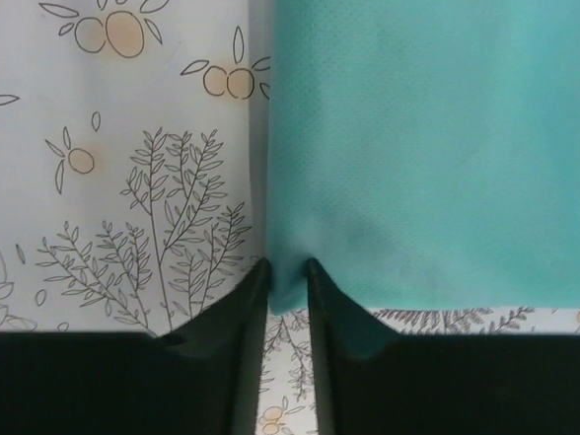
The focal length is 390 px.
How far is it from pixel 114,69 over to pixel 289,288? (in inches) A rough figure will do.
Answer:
4
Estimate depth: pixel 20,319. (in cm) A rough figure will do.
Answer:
15
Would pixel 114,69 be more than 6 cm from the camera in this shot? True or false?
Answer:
True.
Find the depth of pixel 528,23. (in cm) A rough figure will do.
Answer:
12
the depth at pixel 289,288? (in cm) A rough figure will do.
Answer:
15
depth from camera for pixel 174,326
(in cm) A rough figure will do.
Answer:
16
